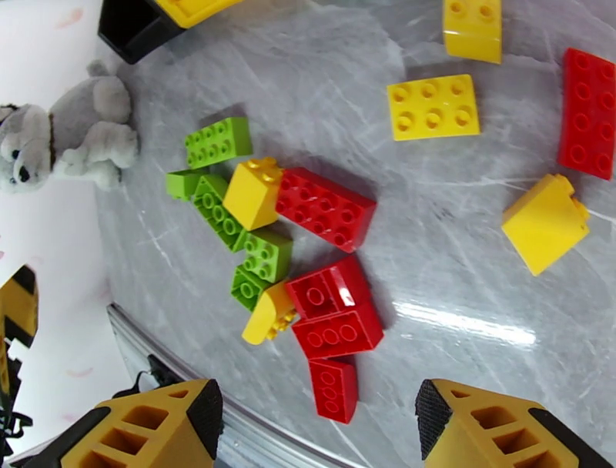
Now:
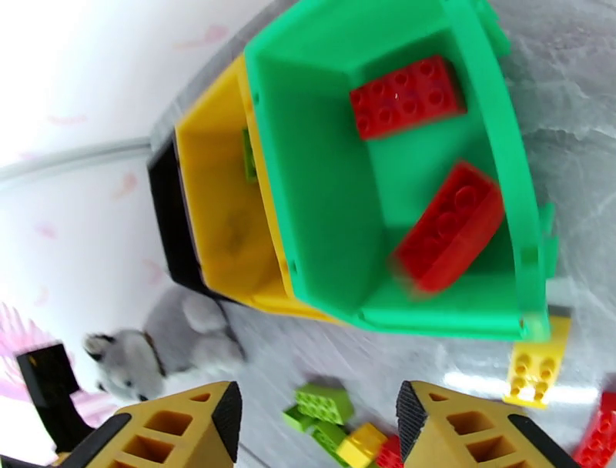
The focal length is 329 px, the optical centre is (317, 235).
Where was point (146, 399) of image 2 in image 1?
[26, 173]
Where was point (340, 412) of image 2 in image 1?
[235, 139]
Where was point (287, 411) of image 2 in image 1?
[173, 172]
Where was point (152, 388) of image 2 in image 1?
[36, 161]
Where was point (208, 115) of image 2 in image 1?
out of view
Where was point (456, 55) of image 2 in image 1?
out of view
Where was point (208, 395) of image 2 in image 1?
on the gripper
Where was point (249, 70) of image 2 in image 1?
out of view
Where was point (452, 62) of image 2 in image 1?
out of view
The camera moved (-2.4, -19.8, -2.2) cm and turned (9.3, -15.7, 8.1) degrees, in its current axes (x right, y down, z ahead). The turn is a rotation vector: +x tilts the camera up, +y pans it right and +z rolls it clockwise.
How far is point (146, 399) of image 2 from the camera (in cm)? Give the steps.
Same point in image 1: (26, 173)
Lens distortion: too large to triangulate
Depth by eye: about 34.1 cm
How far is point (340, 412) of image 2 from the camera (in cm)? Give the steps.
Same point in image 1: (235, 139)
Lens distortion: too large to triangulate
Depth by eye: about 27.6 cm
